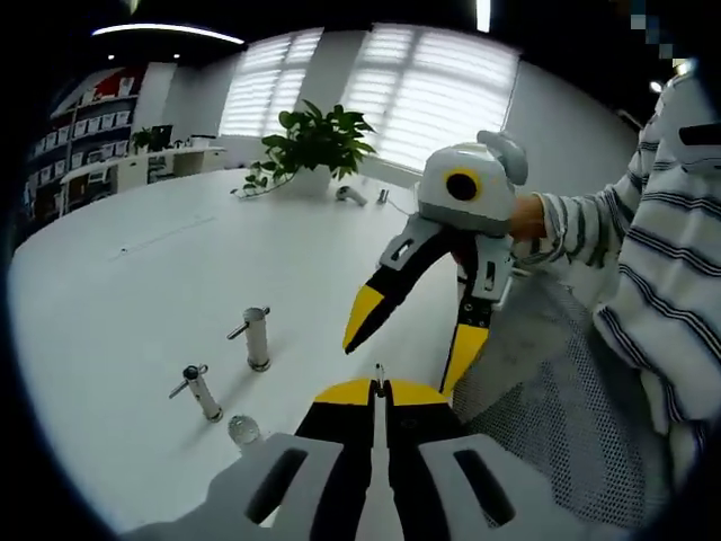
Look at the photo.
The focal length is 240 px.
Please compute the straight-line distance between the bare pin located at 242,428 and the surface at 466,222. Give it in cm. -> 21.1
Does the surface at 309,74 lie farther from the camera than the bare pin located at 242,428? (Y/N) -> Y.
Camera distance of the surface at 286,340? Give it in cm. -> 25.0
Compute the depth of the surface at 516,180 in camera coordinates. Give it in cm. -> 15.2
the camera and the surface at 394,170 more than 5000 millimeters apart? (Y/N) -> N.
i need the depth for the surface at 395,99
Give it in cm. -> 203.2
